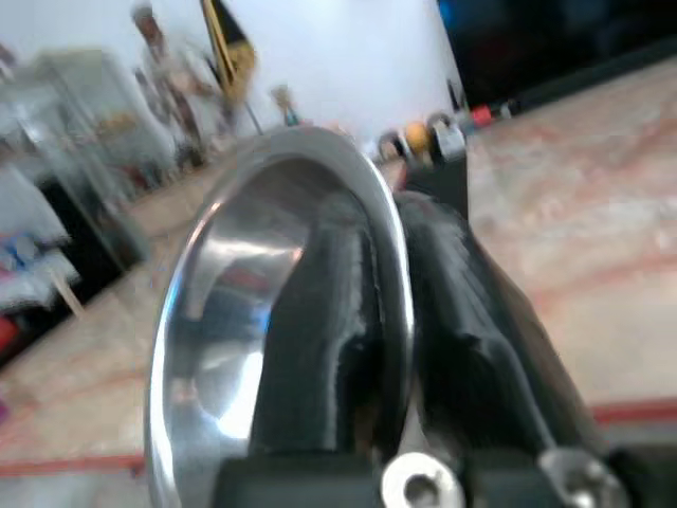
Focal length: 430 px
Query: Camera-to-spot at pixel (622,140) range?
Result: It's about 656 mm away.
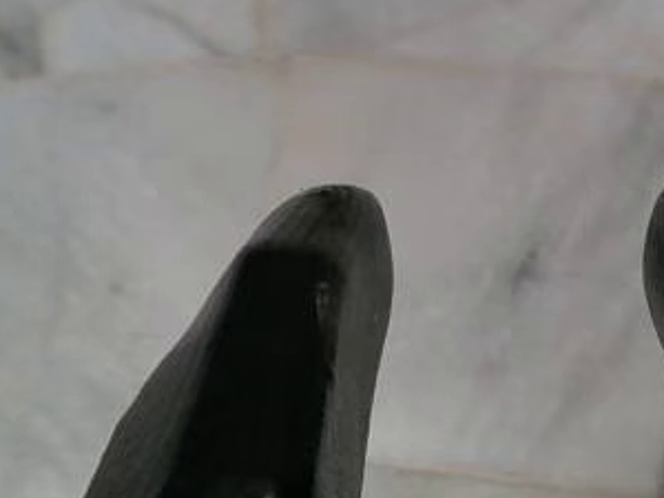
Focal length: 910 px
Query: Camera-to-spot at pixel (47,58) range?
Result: It's about 868 mm away.
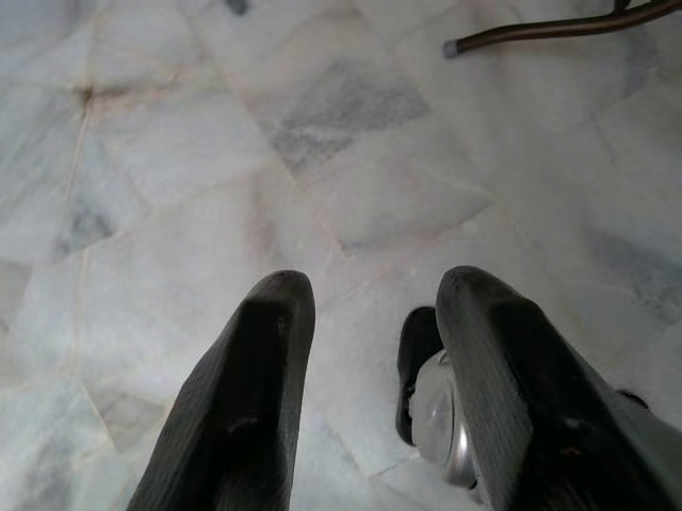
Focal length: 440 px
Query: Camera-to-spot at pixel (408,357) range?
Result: It's about 599 mm away.
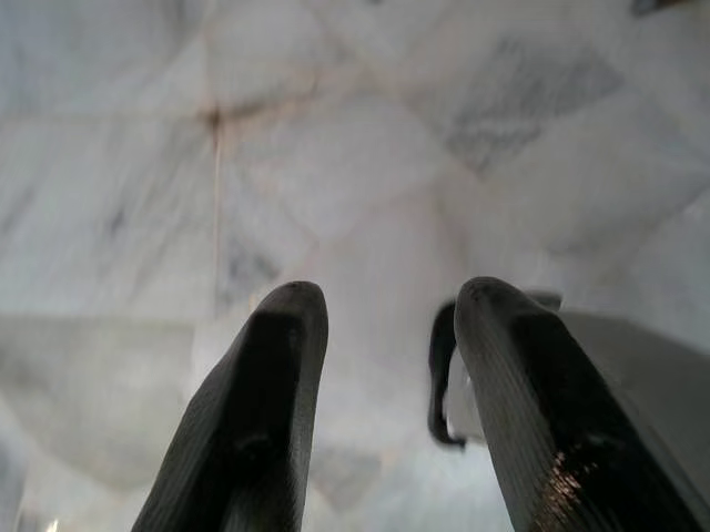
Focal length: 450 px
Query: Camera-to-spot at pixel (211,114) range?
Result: It's about 730 mm away.
